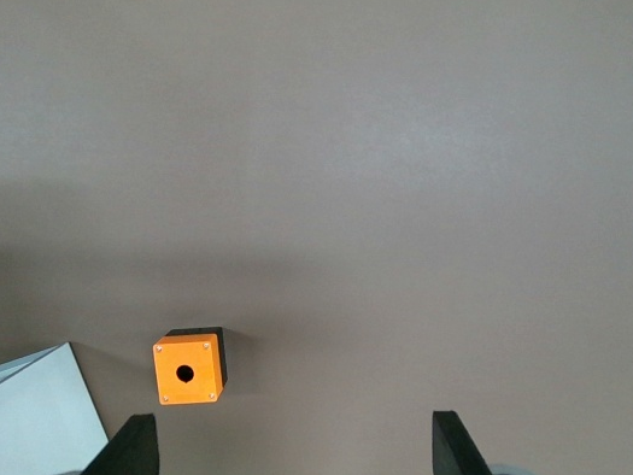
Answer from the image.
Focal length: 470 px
> need distance point (340, 181) to point (347, 396)
I need it in centimeters. Just the number.
28.9
> Quick one: depth of point (0, 211)? I need it in centimeters. Just the number.
61.6
> Estimate how far from the lens point (347, 396) is. I need it in centimeters. Just the number.
62.8
> Work out how far point (490, 330) is from the camera's viewpoint. I need it in centimeters. Just the number.
61.0
